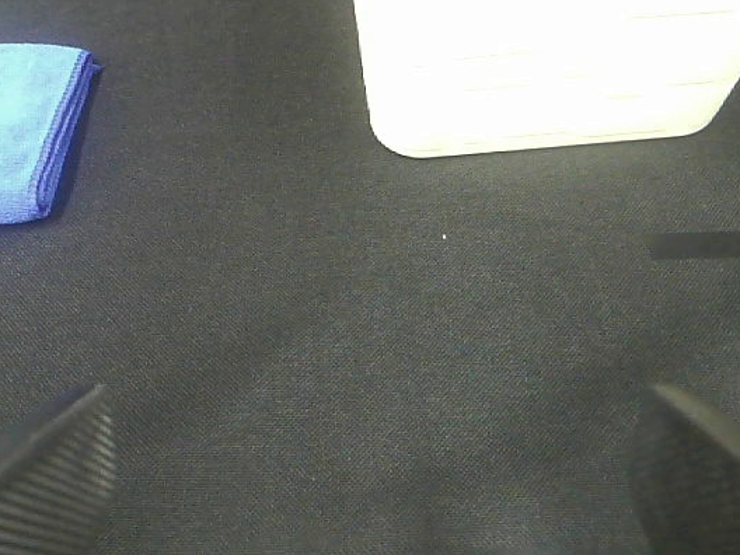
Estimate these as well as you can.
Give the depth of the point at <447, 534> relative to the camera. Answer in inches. 12.2
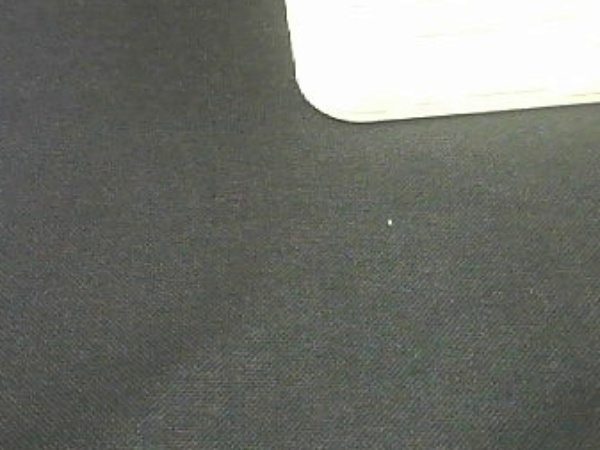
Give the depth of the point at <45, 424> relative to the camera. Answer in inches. 13.6
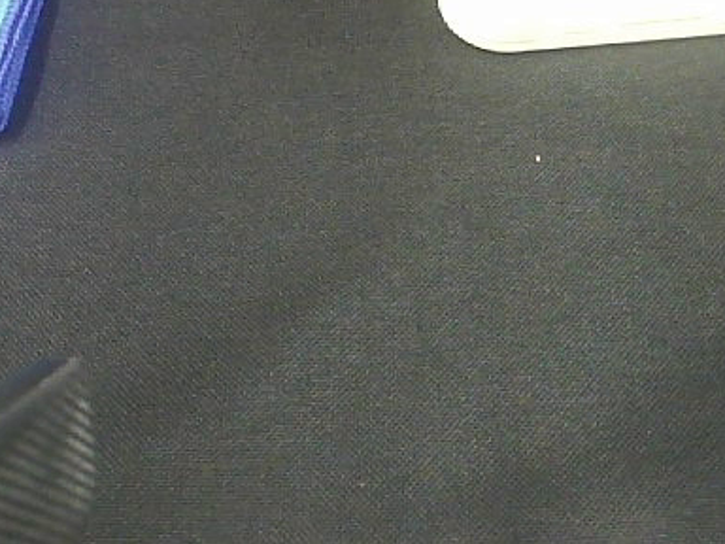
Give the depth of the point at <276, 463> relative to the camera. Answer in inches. 13.3
